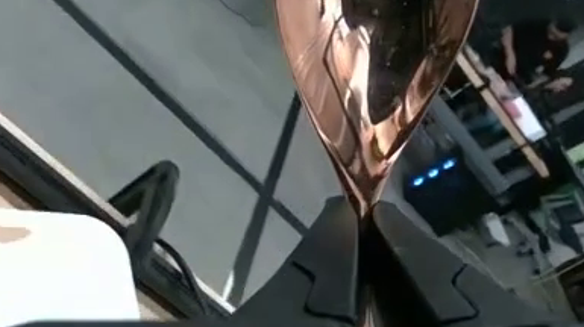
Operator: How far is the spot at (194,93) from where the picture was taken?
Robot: approx. 7.0 feet
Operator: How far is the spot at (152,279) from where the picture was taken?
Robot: approx. 1.2 feet
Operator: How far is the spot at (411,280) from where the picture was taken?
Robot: approx. 0.2 feet
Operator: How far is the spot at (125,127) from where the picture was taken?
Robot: approx. 5.6 feet
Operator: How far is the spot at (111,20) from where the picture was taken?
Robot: approx. 6.4 feet
